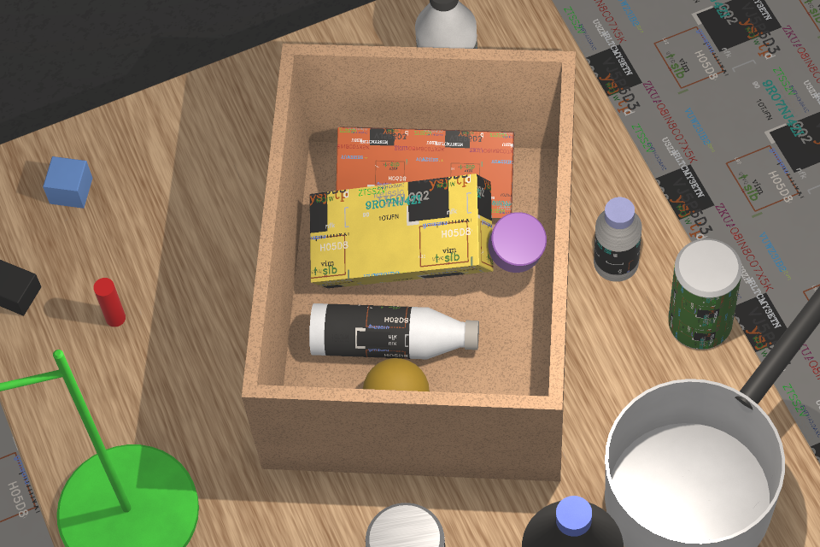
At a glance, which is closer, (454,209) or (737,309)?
(454,209)

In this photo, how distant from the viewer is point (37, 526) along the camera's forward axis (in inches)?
112.15

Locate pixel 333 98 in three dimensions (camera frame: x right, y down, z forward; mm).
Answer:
(-81, -184, 2234)

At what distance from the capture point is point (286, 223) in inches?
84.81

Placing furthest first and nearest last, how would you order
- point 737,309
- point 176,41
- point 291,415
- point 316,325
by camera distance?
1. point 737,309
2. point 176,41
3. point 316,325
4. point 291,415

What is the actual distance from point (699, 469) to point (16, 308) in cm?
72.7

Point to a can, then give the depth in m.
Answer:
(704,293), 2.067 m

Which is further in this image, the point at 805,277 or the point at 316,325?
the point at 805,277

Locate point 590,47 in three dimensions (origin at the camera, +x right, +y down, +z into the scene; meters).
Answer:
(0.270, -0.338, 3.171)

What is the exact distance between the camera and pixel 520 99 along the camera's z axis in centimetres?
221.2

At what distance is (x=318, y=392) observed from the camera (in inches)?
78.06

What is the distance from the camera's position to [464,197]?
6.982 ft

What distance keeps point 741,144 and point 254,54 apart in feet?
3.157

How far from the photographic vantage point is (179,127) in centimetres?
233.4

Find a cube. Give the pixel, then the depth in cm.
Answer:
(67, 182), 226.2 cm

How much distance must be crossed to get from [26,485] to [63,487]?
0.766 metres

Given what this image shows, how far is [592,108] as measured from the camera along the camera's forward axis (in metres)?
2.318

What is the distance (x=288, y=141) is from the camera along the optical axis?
2.146 meters

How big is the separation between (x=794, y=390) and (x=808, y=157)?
373mm
